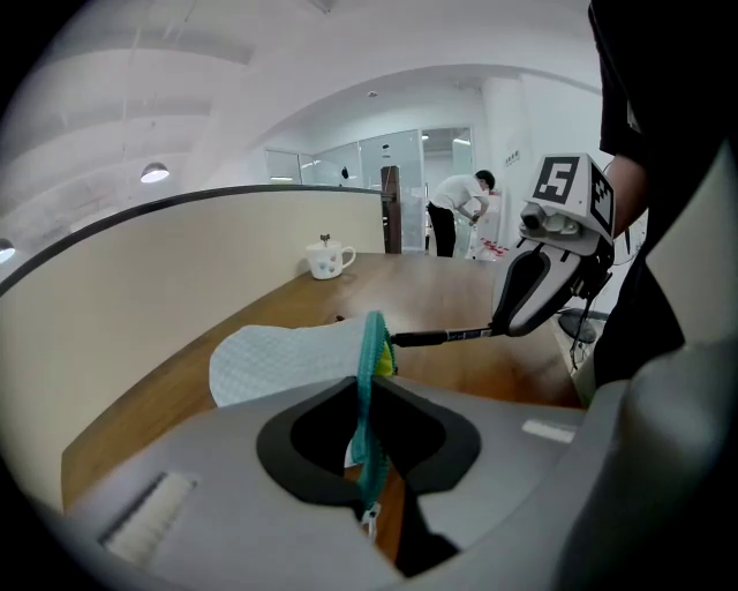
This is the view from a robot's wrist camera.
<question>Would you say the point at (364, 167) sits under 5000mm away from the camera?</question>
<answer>Yes</answer>
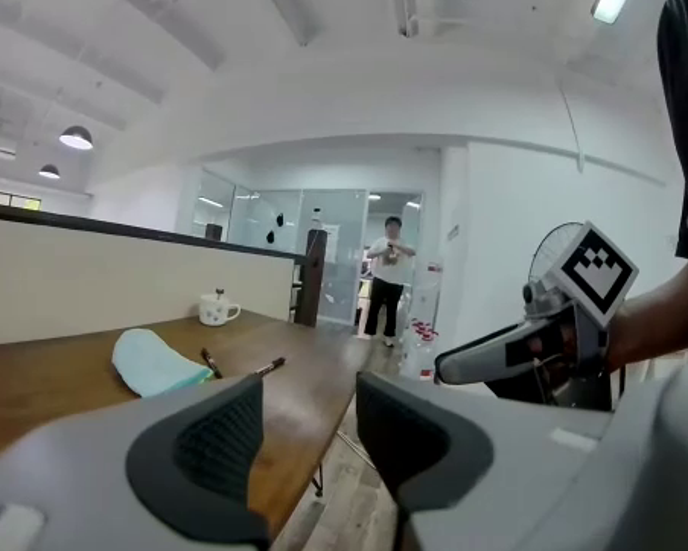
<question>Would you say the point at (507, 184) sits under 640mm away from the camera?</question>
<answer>No</answer>
